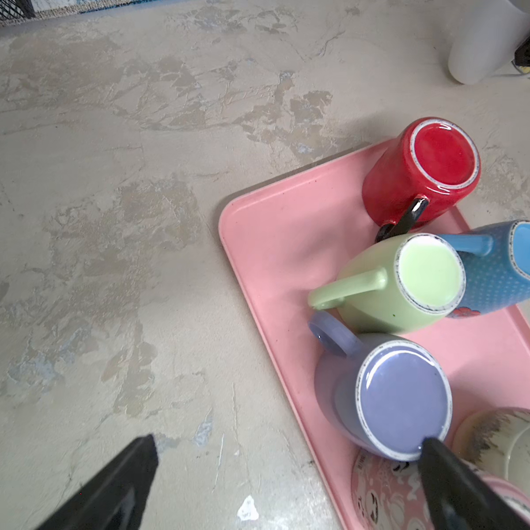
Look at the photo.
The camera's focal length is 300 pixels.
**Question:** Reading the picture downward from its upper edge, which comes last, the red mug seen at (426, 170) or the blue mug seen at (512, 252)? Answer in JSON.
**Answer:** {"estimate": "the blue mug"}

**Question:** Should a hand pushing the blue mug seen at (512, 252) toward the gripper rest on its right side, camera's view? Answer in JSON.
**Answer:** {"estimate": "yes"}

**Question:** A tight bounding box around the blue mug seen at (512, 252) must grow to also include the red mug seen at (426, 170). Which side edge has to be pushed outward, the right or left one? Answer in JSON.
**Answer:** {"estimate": "left"}

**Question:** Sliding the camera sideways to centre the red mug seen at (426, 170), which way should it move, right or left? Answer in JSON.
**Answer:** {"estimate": "right"}

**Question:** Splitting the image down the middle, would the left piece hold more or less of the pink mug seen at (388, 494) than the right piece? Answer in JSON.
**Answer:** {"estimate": "less"}

